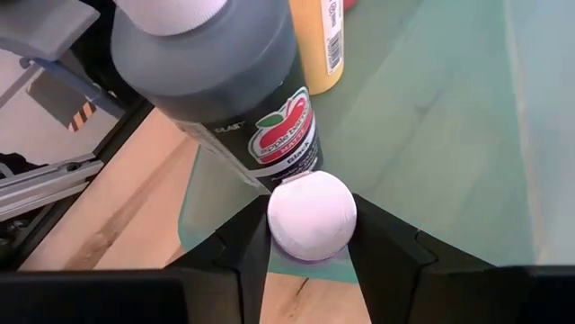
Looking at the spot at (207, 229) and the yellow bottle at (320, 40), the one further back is the spot at (207, 229).
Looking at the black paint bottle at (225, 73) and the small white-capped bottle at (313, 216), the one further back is the small white-capped bottle.
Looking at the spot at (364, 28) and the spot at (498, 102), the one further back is the spot at (364, 28).
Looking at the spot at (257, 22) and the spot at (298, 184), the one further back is the spot at (298, 184).
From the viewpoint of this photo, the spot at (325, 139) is 20 cm away.
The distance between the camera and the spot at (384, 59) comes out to 21 cm.
